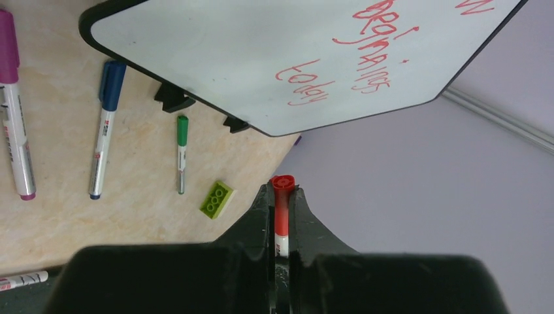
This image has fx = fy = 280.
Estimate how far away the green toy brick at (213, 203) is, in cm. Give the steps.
Actual span ≈ 6.5 cm
Edges: (207, 214), (225, 185)
Apparent span = √((225 − 207)² + (214 − 185)²) = 34 px
Distance from the camera = focal length × actual span / apparent span = 280 × 6.5 / 34 = 53.5 cm
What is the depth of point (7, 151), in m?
0.192
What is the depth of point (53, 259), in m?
0.285
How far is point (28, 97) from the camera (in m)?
0.185
